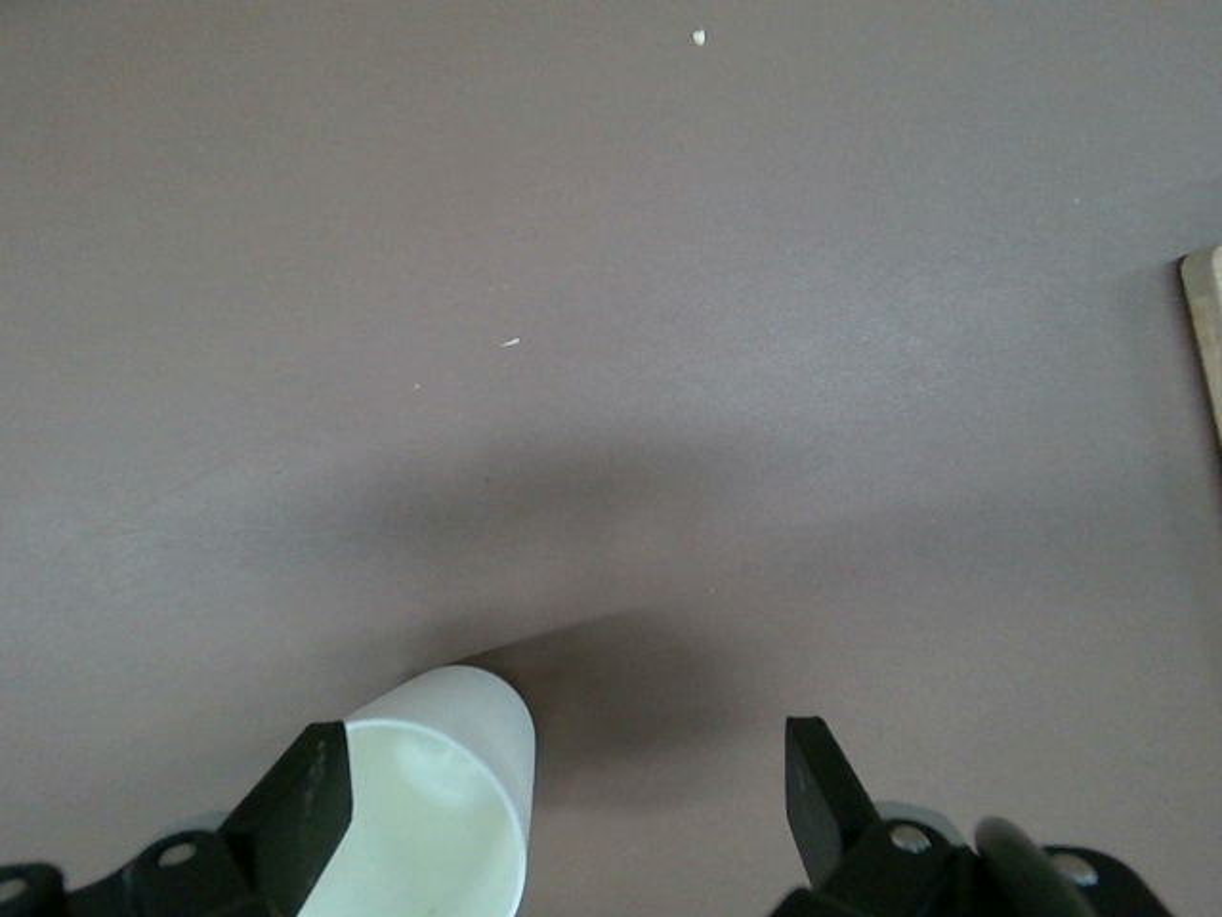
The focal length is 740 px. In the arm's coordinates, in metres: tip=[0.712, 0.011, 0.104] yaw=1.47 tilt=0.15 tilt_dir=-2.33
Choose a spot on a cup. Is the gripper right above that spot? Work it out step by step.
Cup: at (451, 730)
Where the gripper would land: (618, 617)
Gap right in the picture ≈ -0.040 m
Gap up in the picture ≈ -0.017 m
Picture right, in the arm's axes = (cos(yaw), sin(yaw)) = (cos(1.47), sin(1.47)) = (0.101, 0.995)
Picture up, in the arm's axes = (-sin(yaw), cos(yaw)) = (-0.995, 0.101)
Move = gap right × picture right + gap up × picture up = -0.040 × (0.101, 0.995) + (-0.017) × (-0.995, 0.101) = (0.013, -0.042) m
Goal = tip + move = (0.712, 0.011) + (0.013, -0.042) = (0.725, -0.031) m
Length of the move = √(0.013² + (-0.042)²) = 0.044 m
Lined up (within 0.02 m)? 0.044 ≥ 0.02, so no
